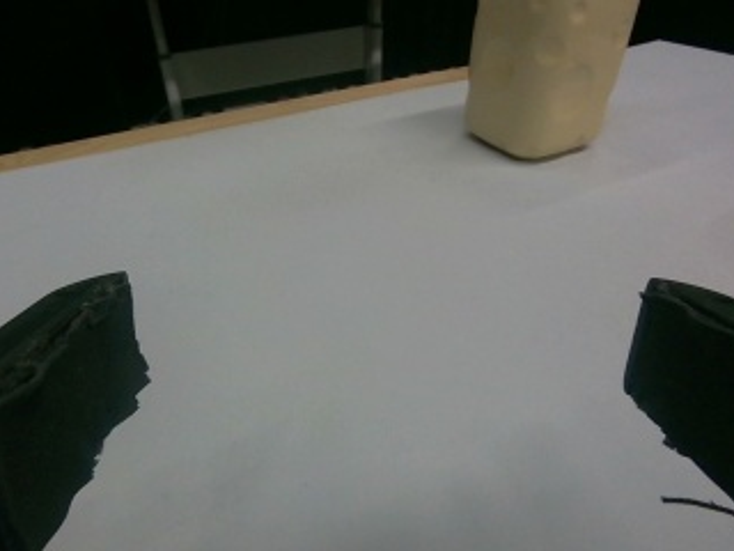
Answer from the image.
Query: Between the spot at (459, 79) and the spot at (430, 63), which is at greater depth? Use a full sentence.
Result: Ranking the spot at (459, 79) and the spot at (430, 63) by depth, the farther comes out as the spot at (430, 63).
Query: Quick one: depth of the spot at (269, 265)? Roughly is fine. Use a full sentence.
Result: The distance from the camera to the spot at (269, 265) is 27 cm.
Query: Which has more distance from the camera: the spot at (602, 118) or the spot at (393, 441)? Use a full sentence.
Result: As for the spot at (393, 441) and the spot at (602, 118), the farther away is the spot at (602, 118).
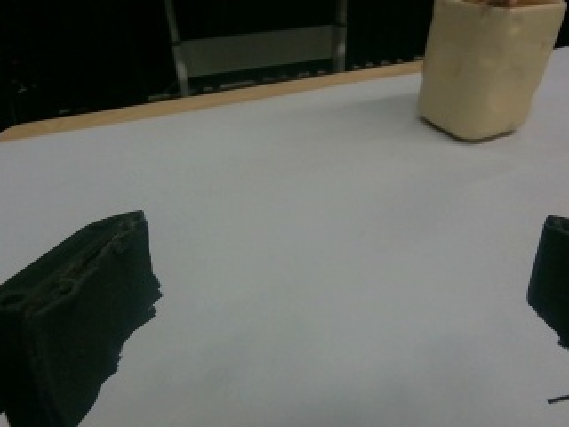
Query: Between the spot at (361, 88) and the spot at (274, 271), which is at greater depth? Use a full sentence.
Result: Ranking the spot at (361, 88) and the spot at (274, 271) by depth, the farther comes out as the spot at (361, 88).
Query: Quick one: depth of the spot at (187, 255)? Roughly is fine. Use a full sentence.
Result: The distance from the camera to the spot at (187, 255) is 24 cm.
Query: Which has more distance from the camera: the spot at (224, 228) or the spot at (31, 107)? Use a full sentence.
Result: As for the spot at (31, 107) and the spot at (224, 228), the farther away is the spot at (31, 107).
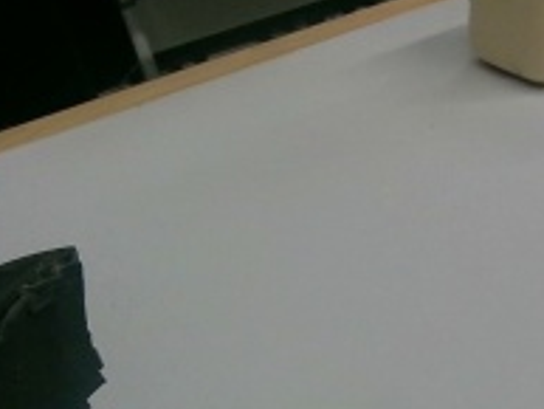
Query: Between the spot at (198, 291) and the spot at (500, 407), which is at greater depth? Use a full sentence.
Result: Ranking the spot at (198, 291) and the spot at (500, 407) by depth, the farther comes out as the spot at (198, 291).
Query: Quick one: depth of the spot at (80, 249)? Roughly is fine. Use a full sentence.
Result: The distance from the camera to the spot at (80, 249) is 31 cm.
Query: Which has more distance from the camera: the spot at (167, 320) or the spot at (322, 52)? Use a full sentence.
Result: As for the spot at (322, 52) and the spot at (167, 320), the farther away is the spot at (322, 52).
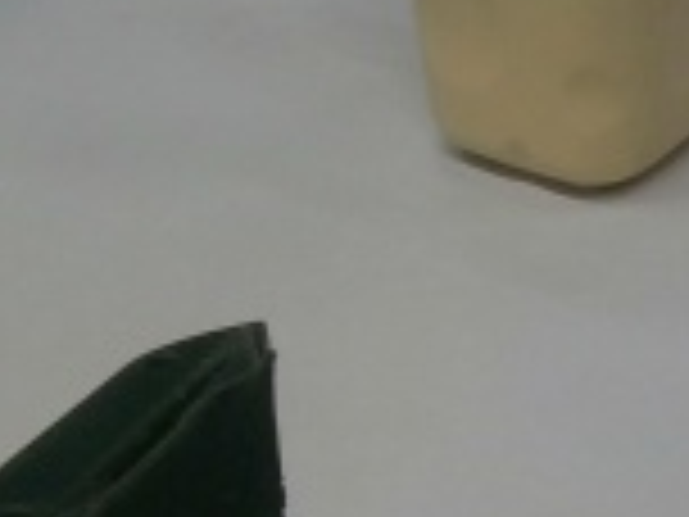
Query: Between the spot at (333, 43) and the spot at (614, 120), which is at greater depth? Use a full sentence.
Result: Ranking the spot at (333, 43) and the spot at (614, 120) by depth, the farther comes out as the spot at (333, 43).
Query: Quick one: depth of the spot at (532, 174)? Roughly is fine. Use a full sentence.
Result: The distance from the camera to the spot at (532, 174) is 32 cm.
Query: Which has more distance from the camera: the spot at (292, 56) or the spot at (206, 188)? Use a full sentence.
Result: As for the spot at (206, 188) and the spot at (292, 56), the farther away is the spot at (292, 56).
